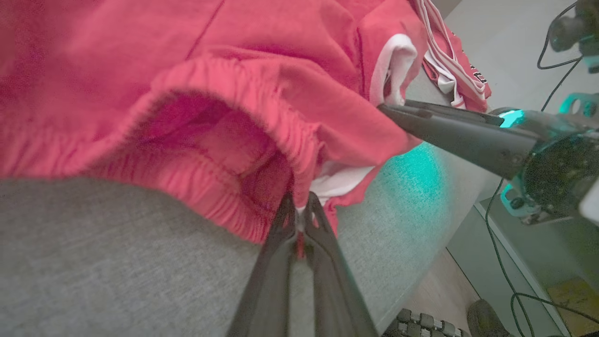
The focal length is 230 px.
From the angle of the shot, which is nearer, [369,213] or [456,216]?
[369,213]

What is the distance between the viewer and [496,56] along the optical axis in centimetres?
64.1

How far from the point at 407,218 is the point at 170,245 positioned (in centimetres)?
17.5

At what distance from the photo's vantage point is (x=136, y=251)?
8.8 cm

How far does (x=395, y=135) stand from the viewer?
12.5cm

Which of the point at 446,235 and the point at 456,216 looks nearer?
the point at 446,235

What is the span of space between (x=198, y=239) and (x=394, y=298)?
138mm

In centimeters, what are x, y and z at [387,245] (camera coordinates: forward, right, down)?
(16.8, 6.5, 5.0)

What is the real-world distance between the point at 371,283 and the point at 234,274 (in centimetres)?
9.2

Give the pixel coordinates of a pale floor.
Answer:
[439, 286]

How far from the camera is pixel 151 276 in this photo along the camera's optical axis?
8.8cm

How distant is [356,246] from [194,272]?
0.10m

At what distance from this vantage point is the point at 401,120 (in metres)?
0.14

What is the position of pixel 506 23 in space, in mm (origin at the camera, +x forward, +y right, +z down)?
(606, 585, -438)

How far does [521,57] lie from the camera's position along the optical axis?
0.60m

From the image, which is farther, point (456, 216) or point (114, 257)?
point (456, 216)

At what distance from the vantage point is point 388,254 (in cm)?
16.7

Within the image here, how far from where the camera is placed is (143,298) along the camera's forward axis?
0.08 m
